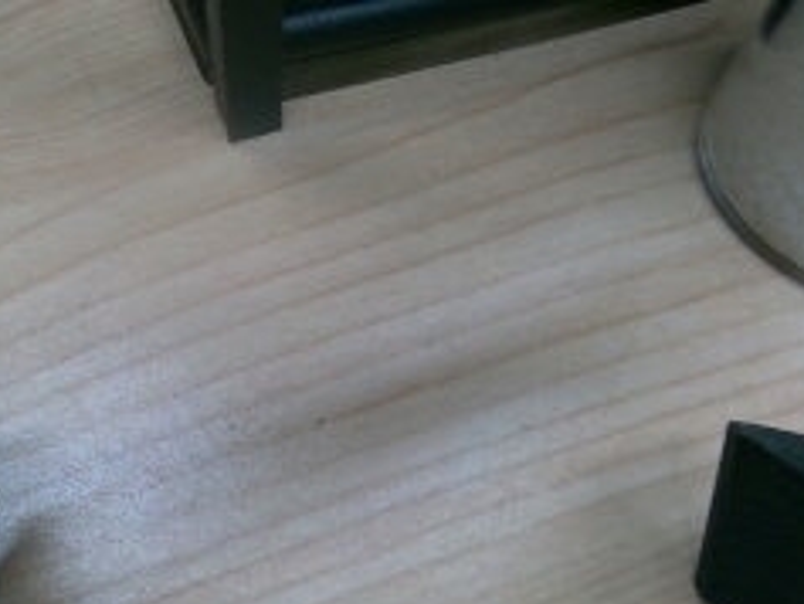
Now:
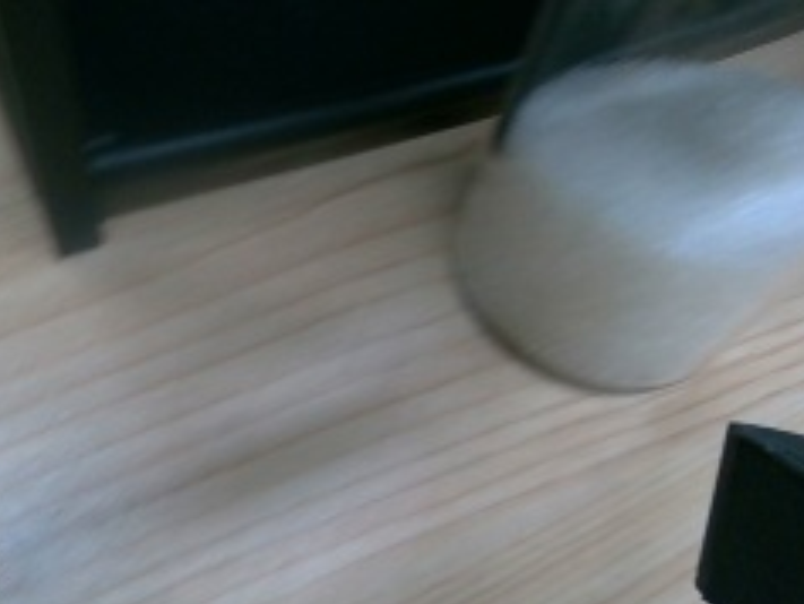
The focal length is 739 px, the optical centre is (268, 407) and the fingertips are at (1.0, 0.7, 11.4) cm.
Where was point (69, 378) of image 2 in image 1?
[244, 274]
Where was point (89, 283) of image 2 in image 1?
[267, 170]
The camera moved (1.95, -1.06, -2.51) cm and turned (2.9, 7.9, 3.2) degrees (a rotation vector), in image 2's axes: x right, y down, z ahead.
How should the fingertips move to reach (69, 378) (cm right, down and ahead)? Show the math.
Same point in image 1: (244, 274)
Lens distortion: small
With the camera's turn undone = (244, 274) rotated by (-2.9, -7.9, -3.2) degrees = (135, 315)
Shift in x = 135 - 69 = 66 px
Pixels from centre = 135 - 268 = -133 px
Depth = (focal length * move right - pixels from centre * move ahead) / shift = (739 * 1.95 - (-133) * (-2.51)) / 66 = (1441.05 - 333.83) / 66 = 1107.22 / 66 = 16.8 cm
Right of the camera = (x - centre x) * depth / focal length = (69 - 268) * 16.8 / 739 = -4.5 cm
Down from the camera = (y - centre y) * depth / focal length = (378 - 407) * 16.8 / 739 = -0.7 cm
From the fingertips = (right, down, depth) - fingertips = (-4.5, -0.7, 16.8) - (1.0, 0.7, 11.4) = (-5.5, -1.4, 5.4) cm
Between the fingers? no
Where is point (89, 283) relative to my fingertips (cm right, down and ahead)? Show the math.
Same point in image 1: (267, 170)
Lens distortion: small
With the camera's turn undone = (267, 170) rotated by (-2.9, -7.9, -3.2) degrees = (153, 212)
Shift in y = 212 - 283 = -71 px
Pixels from centre = 212 - 407 = -195 px
Depth = (focal length * move down - pixels from centre * move ahead) / shift = (739 * (-1.06) - (-195) * (-2.51)) / (-71) = (-783.34 - 489.45) / (-71) = -1272.79 / (-71) = 17.9 cm
Right of the camera = (x - centre x) * depth / focal length = (89 - 268) * 17.9 / 739 = -4.3 cm
Down from the camera = (y - centre y) * depth / focal length = (283 - 407) * 17.9 / 739 = -3.0 cm
From the fingertips = (right, down, depth) - fingertips = (-4.3, -3.0, 17.9) - (1.0, 0.7, 11.4) = (-5.3, -3.7, 6.5) cm
Between the fingers? no
